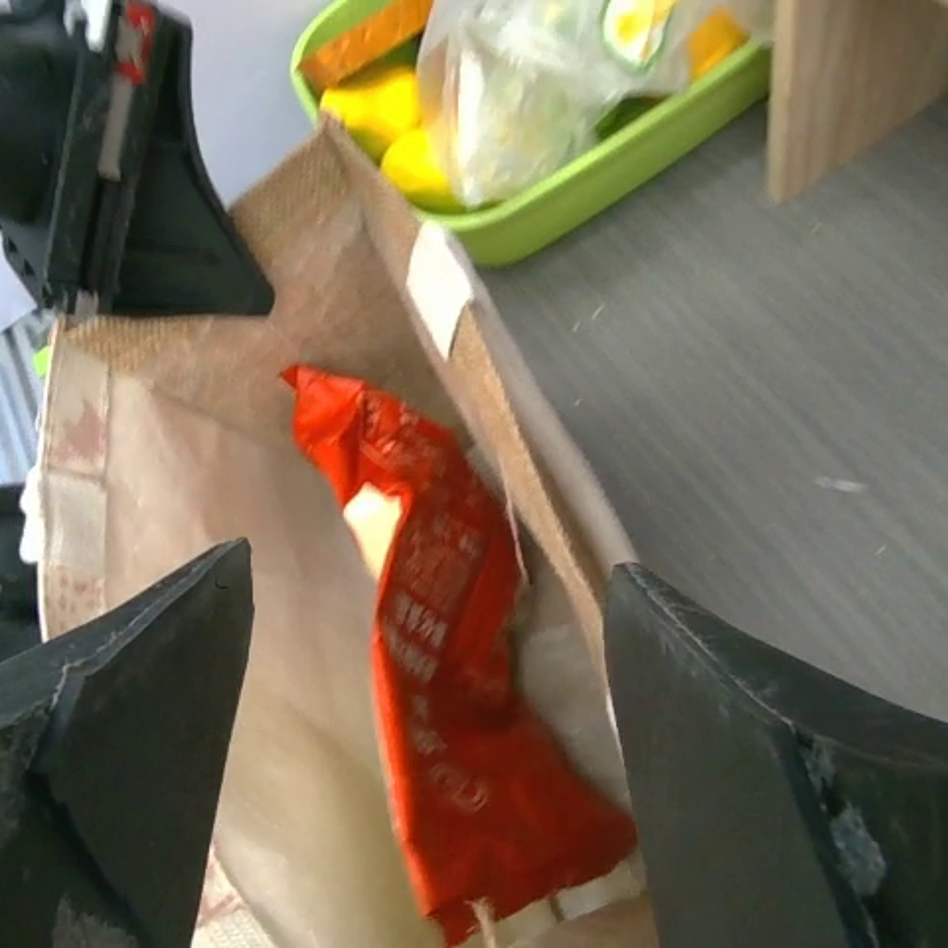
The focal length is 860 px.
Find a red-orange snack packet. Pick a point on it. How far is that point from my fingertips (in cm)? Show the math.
Where the fingertips would meet: at (413, 573), depth: about 14.9 cm
Red-orange snack packet: at (510, 830), depth: about 33.4 cm
Ahead = object depth - fingertip depth = 33.4 - 14.9 = 18.5 cm
Right of the fingertips: about 3.4 cm
Down from the fingertips: about 12.2 cm
Total distance = sqrt(ahead^2 + right^2 + down^2) = sqrt(18.5^2 + 3.4^2 + 12.2^2) = 22.4 cm
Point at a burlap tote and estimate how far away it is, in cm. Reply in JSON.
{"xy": [172, 465], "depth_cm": 37.6}
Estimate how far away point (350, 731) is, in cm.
37.8
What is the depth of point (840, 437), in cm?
48.4
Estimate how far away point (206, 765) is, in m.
0.13
